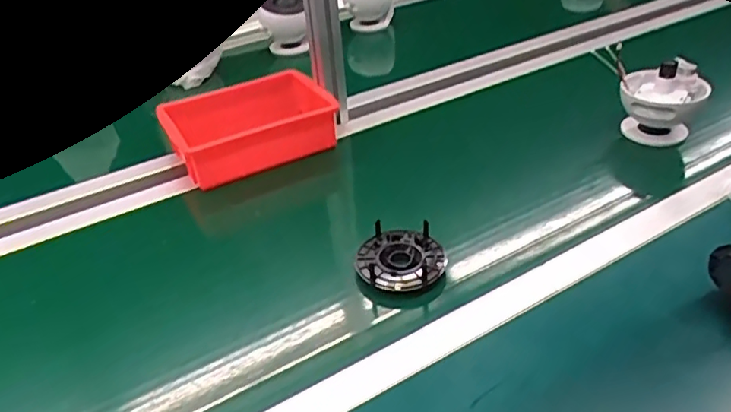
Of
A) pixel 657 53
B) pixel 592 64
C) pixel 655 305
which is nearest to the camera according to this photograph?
pixel 655 305

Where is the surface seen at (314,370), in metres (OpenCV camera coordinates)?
(-0.051, 0.165, 0.570)

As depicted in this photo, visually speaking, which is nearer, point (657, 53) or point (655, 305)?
point (655, 305)

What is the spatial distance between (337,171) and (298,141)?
121 millimetres

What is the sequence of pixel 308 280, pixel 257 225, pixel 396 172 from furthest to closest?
pixel 396 172 > pixel 308 280 > pixel 257 225

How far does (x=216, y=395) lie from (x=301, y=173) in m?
0.447

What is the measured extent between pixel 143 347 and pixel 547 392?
2.567 feet

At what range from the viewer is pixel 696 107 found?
2.532ft

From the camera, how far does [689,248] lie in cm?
68.0

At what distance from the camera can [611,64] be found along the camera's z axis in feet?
2.497

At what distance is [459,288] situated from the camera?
25.15 inches

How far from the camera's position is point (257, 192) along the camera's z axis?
92.6 cm

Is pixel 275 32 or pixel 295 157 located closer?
pixel 295 157

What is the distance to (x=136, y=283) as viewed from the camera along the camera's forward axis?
1016mm

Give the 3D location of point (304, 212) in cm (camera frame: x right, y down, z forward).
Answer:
(-10.6, 1.1, 99.1)

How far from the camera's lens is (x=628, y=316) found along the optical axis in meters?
0.600

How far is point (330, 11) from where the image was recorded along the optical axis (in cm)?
80.0

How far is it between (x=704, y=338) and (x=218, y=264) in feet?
2.432

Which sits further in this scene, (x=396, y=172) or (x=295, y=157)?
(x=396, y=172)

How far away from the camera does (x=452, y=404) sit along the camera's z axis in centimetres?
50.6

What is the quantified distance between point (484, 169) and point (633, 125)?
1.171ft

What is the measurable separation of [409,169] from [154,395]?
2.811ft

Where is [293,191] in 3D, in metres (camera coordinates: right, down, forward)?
(-0.120, -0.023, 0.949)
